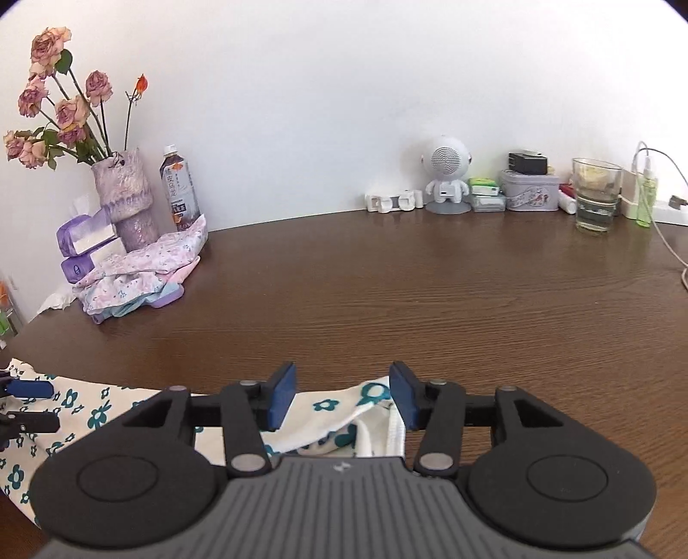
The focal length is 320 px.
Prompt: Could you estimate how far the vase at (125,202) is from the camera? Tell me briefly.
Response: Maybe 22.2 inches.

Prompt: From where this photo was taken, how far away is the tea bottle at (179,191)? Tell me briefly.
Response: Roughly 23.0 inches.

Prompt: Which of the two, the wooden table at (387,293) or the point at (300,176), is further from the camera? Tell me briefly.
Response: Looks like the point at (300,176).

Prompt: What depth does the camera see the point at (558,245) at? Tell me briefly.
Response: The point at (558,245) sits about 14.2 inches away.

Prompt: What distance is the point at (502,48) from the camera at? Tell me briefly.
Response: About 16.2 inches from the camera.

